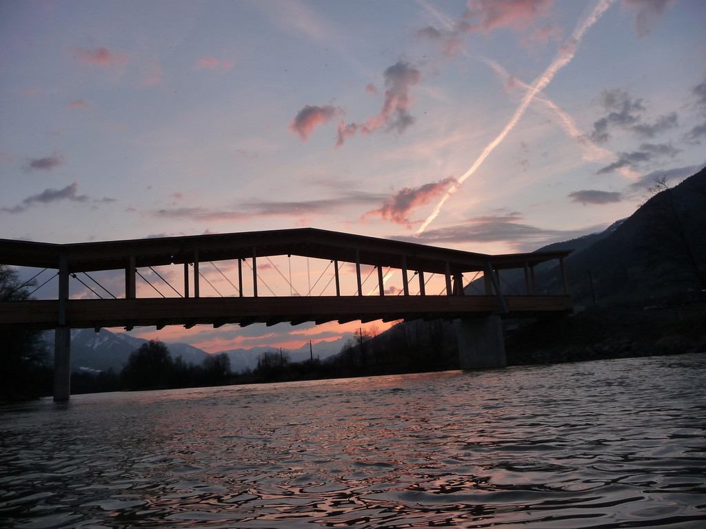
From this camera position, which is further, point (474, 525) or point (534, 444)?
point (534, 444)

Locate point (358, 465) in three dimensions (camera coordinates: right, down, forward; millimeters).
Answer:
(55, 2133, 5848)

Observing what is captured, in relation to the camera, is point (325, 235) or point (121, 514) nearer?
point (121, 514)

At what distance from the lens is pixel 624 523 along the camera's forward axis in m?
3.28

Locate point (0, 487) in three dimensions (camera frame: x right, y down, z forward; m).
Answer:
(-3.76, 2.38, 5.90)

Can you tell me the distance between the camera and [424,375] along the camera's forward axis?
154 feet

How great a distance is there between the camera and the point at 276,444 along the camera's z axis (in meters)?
8.18

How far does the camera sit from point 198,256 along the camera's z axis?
41094 mm

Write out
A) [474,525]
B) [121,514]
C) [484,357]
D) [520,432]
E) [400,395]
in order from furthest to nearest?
[484,357] > [400,395] > [520,432] > [121,514] > [474,525]

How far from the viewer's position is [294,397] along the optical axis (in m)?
24.1

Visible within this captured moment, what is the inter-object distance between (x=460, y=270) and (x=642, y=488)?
5567 cm

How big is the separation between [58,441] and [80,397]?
53041 mm

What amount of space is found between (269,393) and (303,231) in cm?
1502

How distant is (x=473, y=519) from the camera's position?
3.55 metres

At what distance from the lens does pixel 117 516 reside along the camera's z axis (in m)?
4.28

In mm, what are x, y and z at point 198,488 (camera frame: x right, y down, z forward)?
(-1449, 2101, 5176)

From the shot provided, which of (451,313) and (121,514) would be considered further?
(451,313)

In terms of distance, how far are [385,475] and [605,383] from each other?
13.8 m

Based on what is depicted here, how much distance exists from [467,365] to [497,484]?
51.4m

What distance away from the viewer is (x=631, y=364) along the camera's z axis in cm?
3014

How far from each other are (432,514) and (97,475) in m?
4.34

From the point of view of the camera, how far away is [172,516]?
13.5ft

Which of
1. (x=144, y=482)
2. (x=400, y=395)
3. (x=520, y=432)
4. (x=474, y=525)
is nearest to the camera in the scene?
(x=474, y=525)
